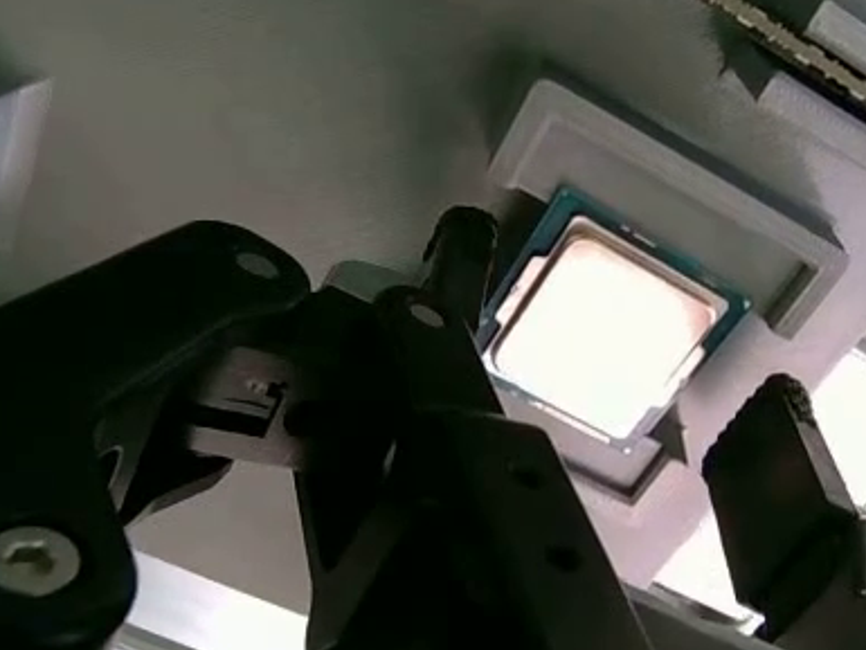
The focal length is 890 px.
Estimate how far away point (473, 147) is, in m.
0.146
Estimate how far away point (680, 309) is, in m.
0.145
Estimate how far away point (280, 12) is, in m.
0.135
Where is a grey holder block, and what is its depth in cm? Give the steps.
Location: (772, 253)
Endpoints: (514, 124), (828, 290)
Apparent size = √((828 - 514)² + (290 - 124)²) = 355 px
Real size ≈ 5.7 cm
Depth = focal length · real size / apparent size = 890 · 5.7 / 355 = 14.3 cm
